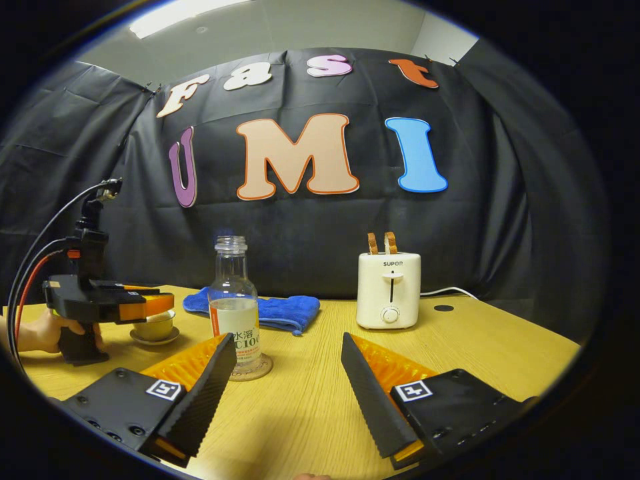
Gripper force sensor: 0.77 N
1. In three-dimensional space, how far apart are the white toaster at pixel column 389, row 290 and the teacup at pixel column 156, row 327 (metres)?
0.393
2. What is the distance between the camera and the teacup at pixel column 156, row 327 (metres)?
0.231
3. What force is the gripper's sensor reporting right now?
The gripper's force sensor reads 0.77 N.
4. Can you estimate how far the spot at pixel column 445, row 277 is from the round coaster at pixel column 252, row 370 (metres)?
0.589
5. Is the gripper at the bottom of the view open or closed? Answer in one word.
Open
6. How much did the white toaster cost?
I can't tell the toaster's price from a photo.
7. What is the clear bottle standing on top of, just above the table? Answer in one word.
Coaster
